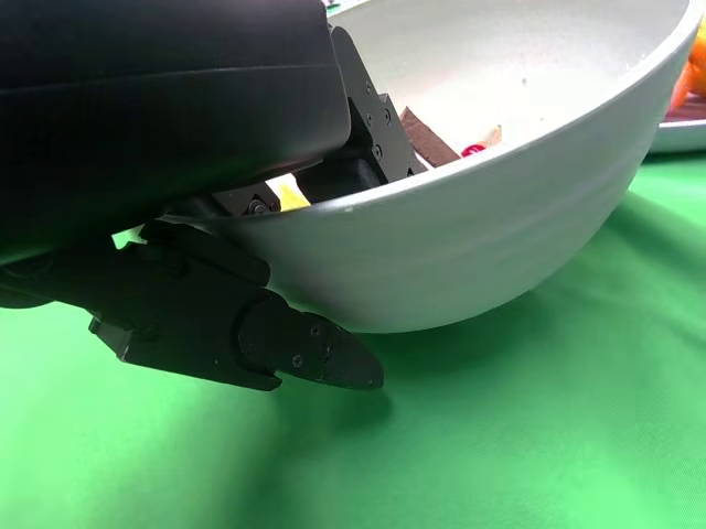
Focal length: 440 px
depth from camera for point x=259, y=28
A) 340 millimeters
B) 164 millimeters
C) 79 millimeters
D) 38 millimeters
C) 79 millimeters
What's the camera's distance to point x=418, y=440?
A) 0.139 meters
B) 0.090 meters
A) 0.139 meters
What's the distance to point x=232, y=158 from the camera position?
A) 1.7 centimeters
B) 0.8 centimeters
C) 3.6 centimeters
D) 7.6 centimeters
D) 7.6 centimeters
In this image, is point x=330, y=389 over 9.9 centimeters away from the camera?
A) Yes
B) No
A) Yes
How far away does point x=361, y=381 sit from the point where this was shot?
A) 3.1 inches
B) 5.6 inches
B) 5.6 inches
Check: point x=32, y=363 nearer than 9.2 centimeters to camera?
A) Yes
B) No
B) No
